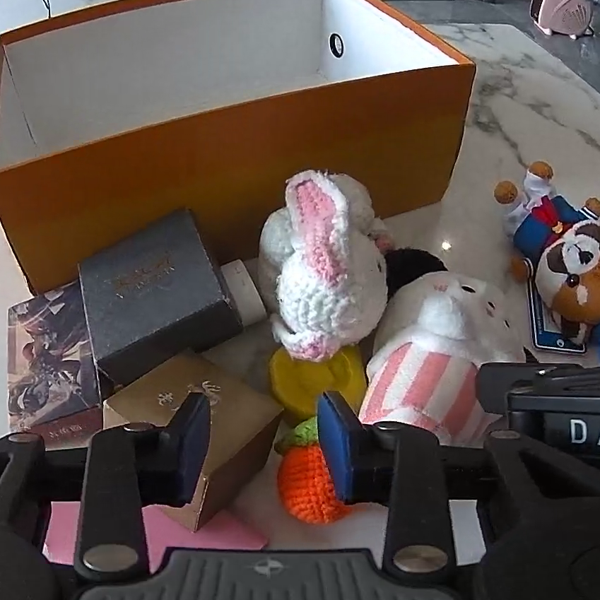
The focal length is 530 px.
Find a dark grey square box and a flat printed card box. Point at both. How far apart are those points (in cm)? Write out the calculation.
Dark grey square box: at (153, 295), depth ≈ 25.6 cm
Flat printed card box: at (46, 365), depth ≈ 26.1 cm
Gap in the image plane ≈ 7.2 cm
Depth gap = 26.1 - 25.6 = 0.5 cm
Distance = sqrt(gap in the image plane^2 + depth gap^2) = sqrt(7.2^2 + 0.5^2) = 7.2 cm
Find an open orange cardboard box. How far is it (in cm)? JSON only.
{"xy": [223, 145], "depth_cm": 27.3}
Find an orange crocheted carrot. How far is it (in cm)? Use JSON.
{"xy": [304, 484], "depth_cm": 21.4}
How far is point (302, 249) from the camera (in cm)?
23.1
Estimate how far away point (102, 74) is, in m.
0.414
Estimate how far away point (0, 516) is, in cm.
6.4
